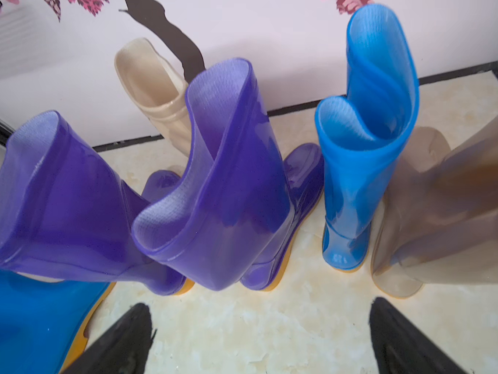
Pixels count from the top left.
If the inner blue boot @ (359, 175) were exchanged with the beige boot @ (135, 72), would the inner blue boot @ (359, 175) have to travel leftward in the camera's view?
yes
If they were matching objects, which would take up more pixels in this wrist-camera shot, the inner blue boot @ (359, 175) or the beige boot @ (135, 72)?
the inner blue boot
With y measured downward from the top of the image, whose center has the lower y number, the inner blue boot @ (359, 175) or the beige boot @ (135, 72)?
the beige boot
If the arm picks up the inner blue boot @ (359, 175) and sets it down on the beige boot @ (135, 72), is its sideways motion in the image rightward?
no
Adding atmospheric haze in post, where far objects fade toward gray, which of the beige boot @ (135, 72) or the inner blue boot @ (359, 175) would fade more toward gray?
the beige boot
